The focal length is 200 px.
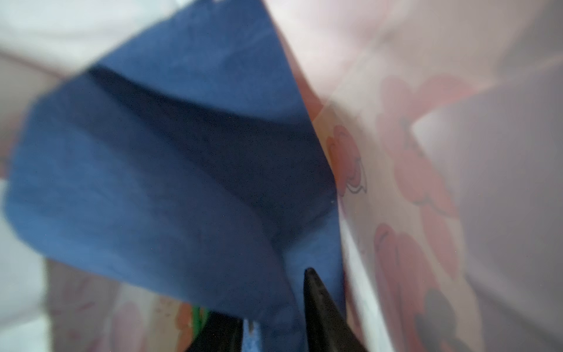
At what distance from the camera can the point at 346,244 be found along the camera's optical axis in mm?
134

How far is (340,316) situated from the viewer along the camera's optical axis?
0.065 m

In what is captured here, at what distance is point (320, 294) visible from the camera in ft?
0.246

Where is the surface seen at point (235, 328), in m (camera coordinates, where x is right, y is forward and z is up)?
(-0.014, 0.074, -0.057)

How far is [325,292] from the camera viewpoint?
0.250 feet

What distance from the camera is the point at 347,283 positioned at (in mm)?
136

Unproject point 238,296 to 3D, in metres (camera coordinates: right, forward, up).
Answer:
(-0.014, 0.082, -0.051)

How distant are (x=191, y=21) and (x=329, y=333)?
0.315 feet

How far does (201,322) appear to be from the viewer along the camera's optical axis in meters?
0.135

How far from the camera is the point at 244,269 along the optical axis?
0.271 feet

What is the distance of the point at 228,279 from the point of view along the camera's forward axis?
0.077 meters
